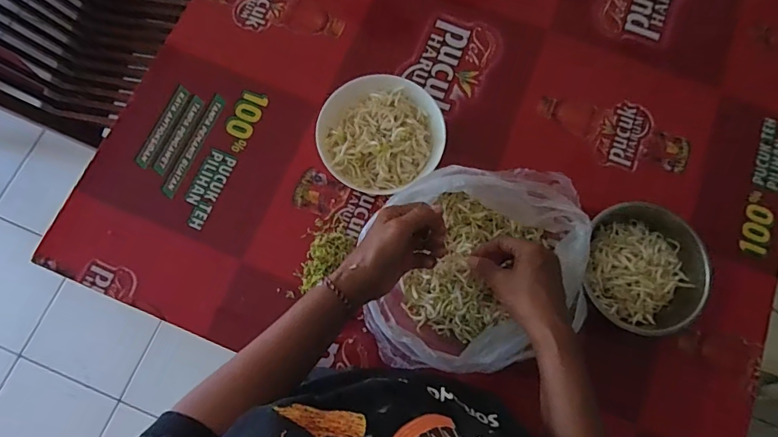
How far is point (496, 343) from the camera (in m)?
0.418
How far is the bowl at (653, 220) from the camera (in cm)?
49.1
